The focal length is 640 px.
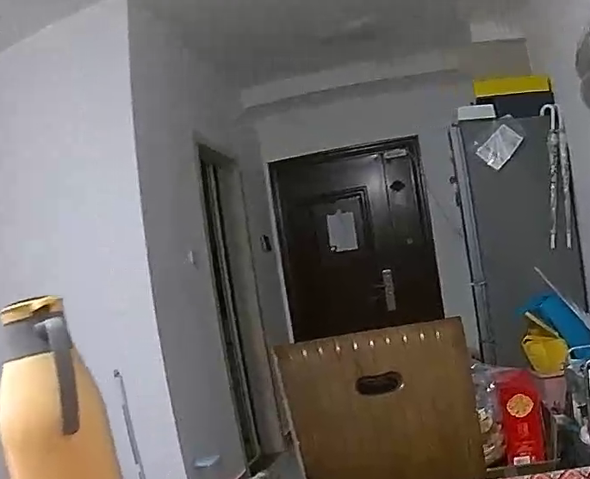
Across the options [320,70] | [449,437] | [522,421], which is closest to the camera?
[449,437]

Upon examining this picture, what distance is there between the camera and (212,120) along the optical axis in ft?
13.75

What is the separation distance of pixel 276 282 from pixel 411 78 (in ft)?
6.20

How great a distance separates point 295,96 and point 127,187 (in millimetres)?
2247

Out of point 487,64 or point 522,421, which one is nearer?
point 522,421

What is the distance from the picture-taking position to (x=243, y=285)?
4.26 m

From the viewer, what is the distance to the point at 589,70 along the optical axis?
88.51 inches

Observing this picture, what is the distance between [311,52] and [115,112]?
176.7 centimetres

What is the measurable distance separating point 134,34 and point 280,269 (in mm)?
2486

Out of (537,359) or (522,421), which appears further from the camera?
(537,359)

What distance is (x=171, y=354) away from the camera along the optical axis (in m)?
3.02

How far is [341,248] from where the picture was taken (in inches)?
199.07

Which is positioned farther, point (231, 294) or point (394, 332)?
point (231, 294)

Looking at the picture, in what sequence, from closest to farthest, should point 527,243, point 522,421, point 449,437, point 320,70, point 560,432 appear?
point 449,437 < point 522,421 < point 560,432 < point 527,243 < point 320,70

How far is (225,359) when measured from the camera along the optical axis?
3.69 meters

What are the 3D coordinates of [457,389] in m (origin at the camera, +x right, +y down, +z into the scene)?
(0.326, 0.298, 1.233)

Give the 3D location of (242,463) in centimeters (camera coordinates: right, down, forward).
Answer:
(-32.8, 128.3, 356.5)

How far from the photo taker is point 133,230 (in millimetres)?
2982

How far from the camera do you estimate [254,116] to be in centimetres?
516.0

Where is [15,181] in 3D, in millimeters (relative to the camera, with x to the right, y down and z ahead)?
(-1459, -379, 3142)

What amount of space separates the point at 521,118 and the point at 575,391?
157.0 cm

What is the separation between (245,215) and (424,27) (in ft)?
5.81

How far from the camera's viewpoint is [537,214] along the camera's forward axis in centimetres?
300.4
